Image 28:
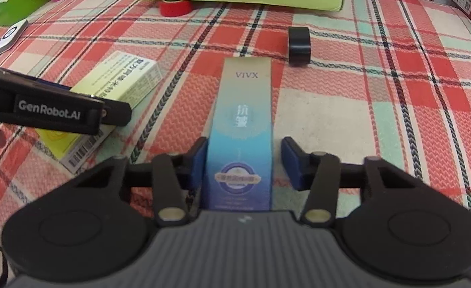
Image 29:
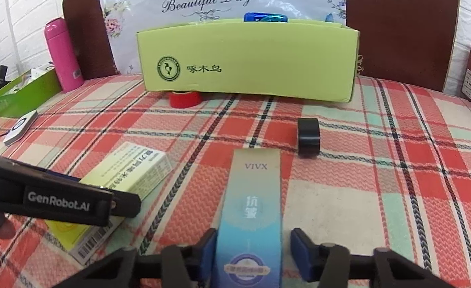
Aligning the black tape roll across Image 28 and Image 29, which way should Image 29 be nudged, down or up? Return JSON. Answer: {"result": "up"}
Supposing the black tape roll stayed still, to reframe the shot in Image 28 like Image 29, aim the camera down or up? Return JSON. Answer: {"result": "up"}
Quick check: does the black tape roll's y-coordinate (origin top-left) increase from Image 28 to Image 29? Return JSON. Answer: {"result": "yes"}
